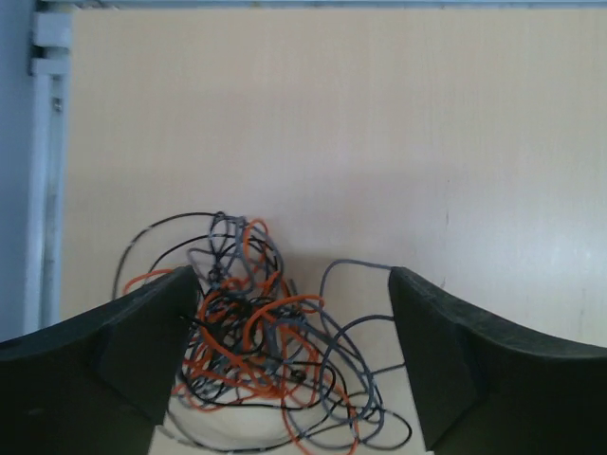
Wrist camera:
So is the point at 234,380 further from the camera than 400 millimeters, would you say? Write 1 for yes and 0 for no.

0

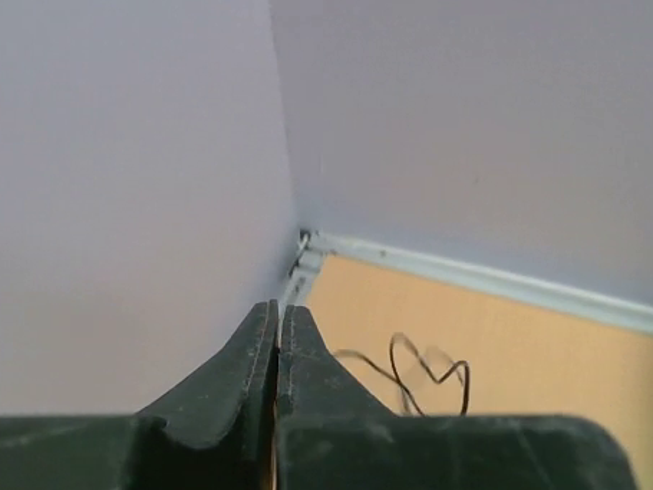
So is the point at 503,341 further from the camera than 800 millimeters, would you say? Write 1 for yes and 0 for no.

0

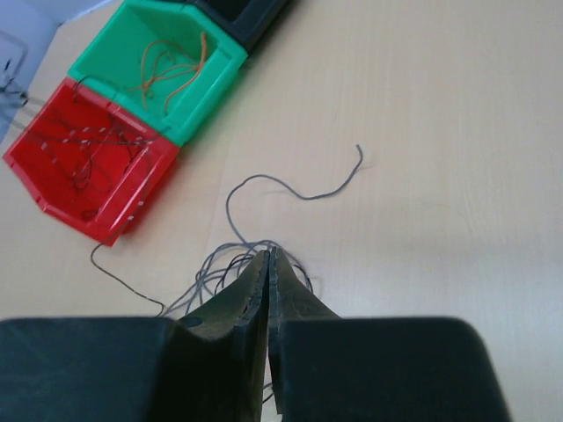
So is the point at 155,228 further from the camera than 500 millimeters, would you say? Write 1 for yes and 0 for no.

0

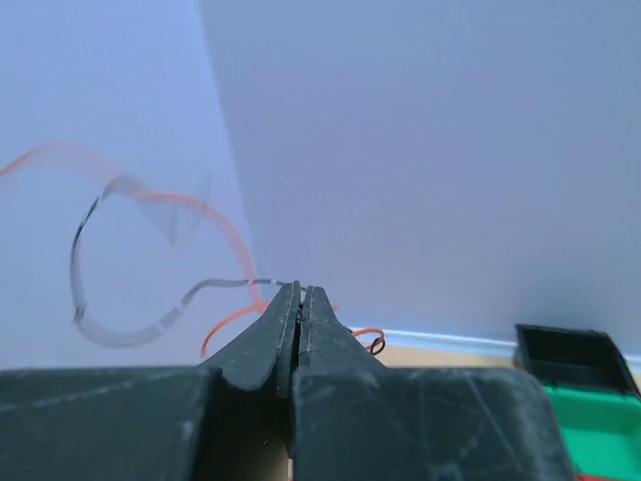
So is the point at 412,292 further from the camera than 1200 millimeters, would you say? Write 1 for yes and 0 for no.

0

